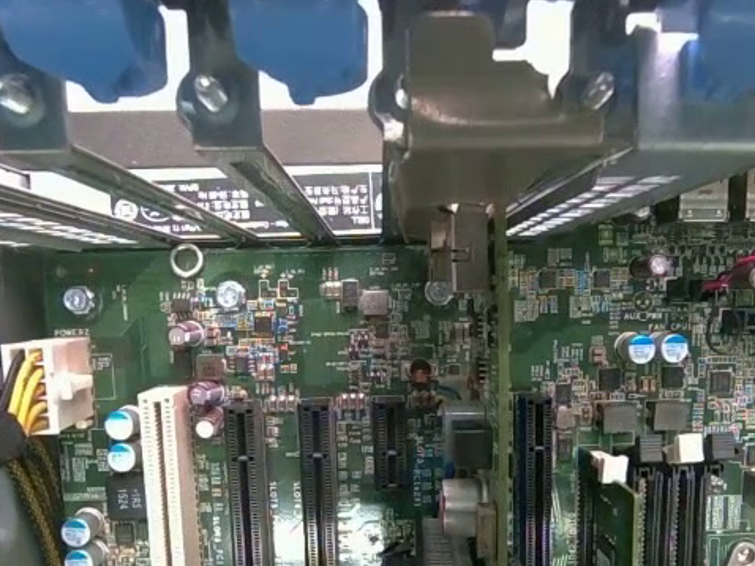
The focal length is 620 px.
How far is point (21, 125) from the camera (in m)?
0.064
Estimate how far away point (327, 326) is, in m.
0.176
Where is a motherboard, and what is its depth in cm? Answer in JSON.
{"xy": [714, 457], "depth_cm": 16.5}
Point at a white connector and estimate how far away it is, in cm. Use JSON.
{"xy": [68, 381], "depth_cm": 15.6}
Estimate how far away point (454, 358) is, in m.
0.178
